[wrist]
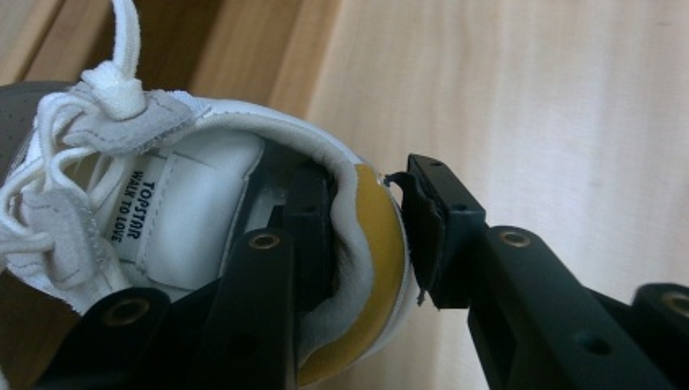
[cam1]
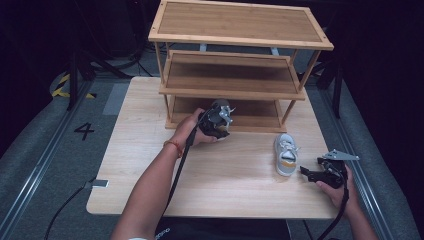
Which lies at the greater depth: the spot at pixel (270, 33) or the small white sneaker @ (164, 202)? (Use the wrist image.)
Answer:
spot at pixel (270, 33)
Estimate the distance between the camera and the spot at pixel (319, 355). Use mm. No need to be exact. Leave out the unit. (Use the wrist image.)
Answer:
86
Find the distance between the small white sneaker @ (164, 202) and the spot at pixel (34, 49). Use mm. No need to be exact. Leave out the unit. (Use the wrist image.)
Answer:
242
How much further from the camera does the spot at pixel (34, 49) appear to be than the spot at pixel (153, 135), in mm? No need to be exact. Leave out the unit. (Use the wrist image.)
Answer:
154
